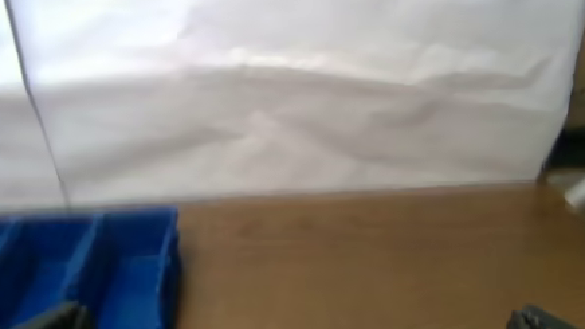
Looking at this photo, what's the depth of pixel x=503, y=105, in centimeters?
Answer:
69.1 cm
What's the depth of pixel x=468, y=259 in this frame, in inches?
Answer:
24.0 in
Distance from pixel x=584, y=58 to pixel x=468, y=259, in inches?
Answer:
15.9 in
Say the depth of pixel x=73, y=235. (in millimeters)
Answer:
576 mm
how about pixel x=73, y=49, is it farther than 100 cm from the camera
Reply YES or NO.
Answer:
NO
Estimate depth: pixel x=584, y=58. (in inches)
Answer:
28.1 in
